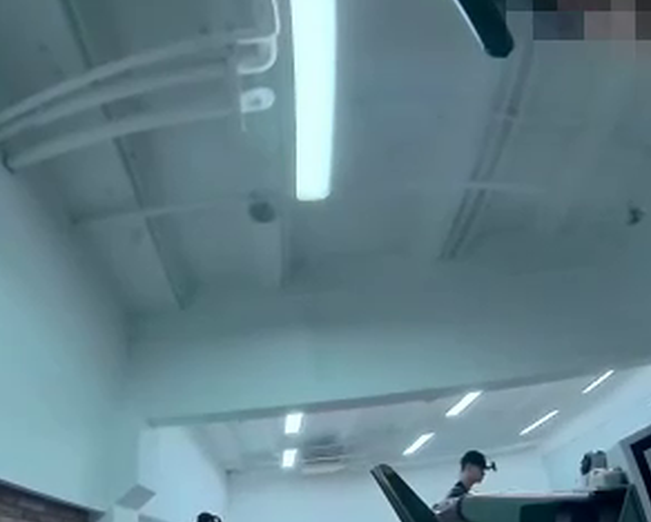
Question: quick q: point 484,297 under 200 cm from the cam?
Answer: no

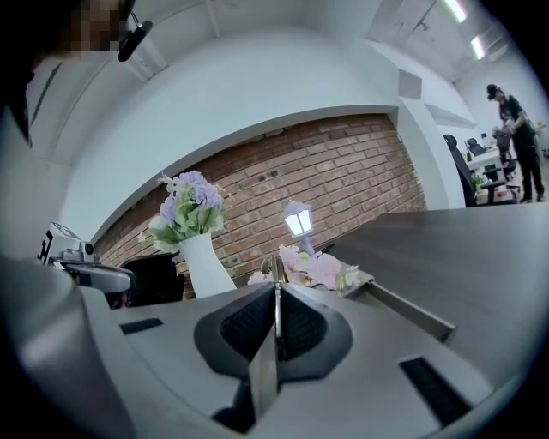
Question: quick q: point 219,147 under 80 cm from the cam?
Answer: yes

